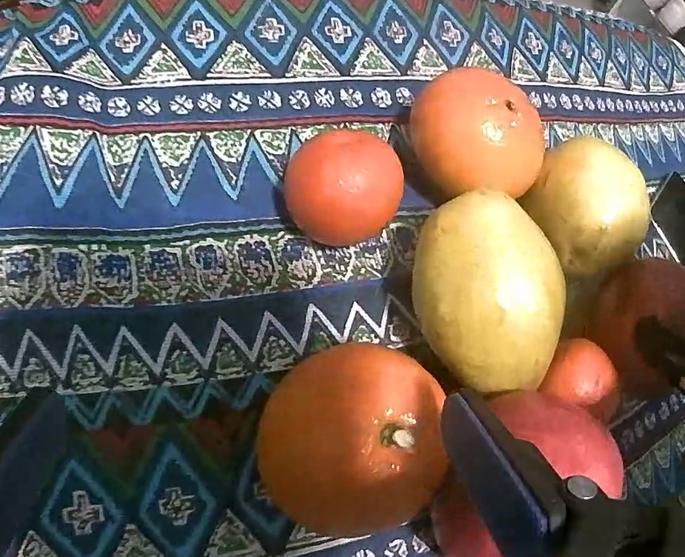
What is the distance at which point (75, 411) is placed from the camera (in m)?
0.129

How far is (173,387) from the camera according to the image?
149 mm

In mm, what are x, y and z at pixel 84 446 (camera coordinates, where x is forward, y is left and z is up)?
(127, 84, -58)

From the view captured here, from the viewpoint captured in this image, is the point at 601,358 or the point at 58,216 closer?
the point at 58,216

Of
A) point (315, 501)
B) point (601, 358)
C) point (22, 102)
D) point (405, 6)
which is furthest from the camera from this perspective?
point (405, 6)

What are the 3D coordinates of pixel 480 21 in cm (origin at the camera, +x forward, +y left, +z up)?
(24.4, -9.4, 15.7)

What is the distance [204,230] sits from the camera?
0.173 meters

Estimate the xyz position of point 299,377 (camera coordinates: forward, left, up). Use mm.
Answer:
(134, 12, -30)

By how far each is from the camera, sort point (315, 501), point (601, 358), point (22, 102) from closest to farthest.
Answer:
point (315, 501) < point (22, 102) < point (601, 358)

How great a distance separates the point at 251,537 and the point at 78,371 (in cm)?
8.6

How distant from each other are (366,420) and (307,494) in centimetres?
2.7

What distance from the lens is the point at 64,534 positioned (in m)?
0.112

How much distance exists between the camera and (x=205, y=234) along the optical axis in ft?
0.566

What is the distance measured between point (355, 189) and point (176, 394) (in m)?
0.097

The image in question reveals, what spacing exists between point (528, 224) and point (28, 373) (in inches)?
7.32

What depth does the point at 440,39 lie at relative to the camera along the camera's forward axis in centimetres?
23.5

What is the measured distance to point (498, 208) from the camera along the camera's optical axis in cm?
15.7

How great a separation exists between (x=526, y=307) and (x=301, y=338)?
0.279 ft

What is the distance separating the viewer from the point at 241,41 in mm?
200

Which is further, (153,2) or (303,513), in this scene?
(153,2)

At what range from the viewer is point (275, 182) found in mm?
191

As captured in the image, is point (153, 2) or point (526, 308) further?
point (153, 2)

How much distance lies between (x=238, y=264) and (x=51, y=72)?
0.119 metres
